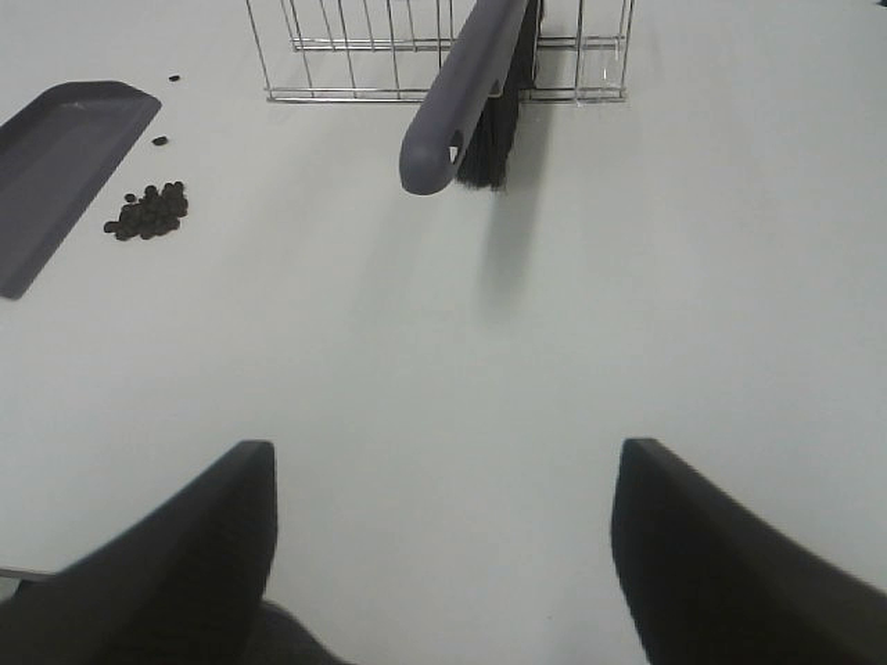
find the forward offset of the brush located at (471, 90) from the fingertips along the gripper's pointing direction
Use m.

0.278 meters.

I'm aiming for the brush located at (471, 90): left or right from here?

Right.

